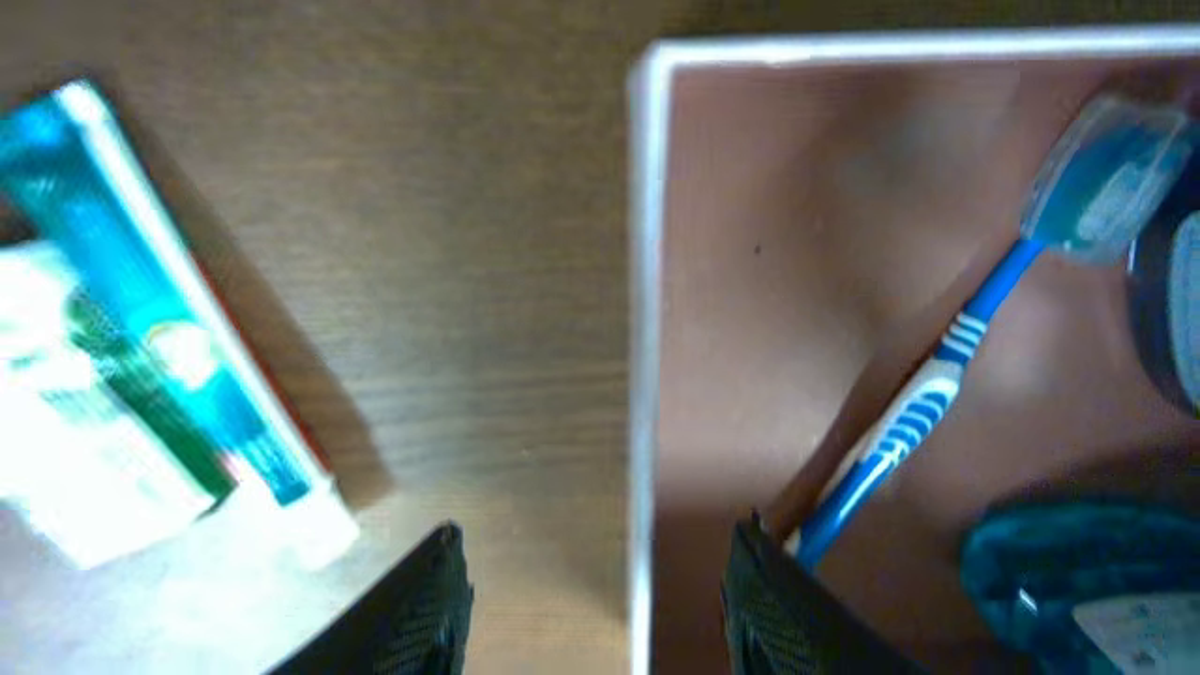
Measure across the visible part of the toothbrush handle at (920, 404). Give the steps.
Actual span: about 1.5 cm
Edges: (901, 390), (940, 419)
Span in pixels = sqrt((940 - 901)^2 + (419 - 390)^2) = 49 px
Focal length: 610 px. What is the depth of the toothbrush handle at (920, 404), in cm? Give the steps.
Depth = focal length * actual span / span in pixels = 610 * 1.5 / 49 = 18.7 cm
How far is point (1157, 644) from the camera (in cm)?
14.9
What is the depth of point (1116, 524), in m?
0.19
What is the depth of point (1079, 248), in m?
0.15
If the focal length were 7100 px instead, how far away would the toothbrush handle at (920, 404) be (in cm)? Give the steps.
Depth = focal length * actual span / span in pixels = 7100 * 1.5 / 49 = 217.3 cm
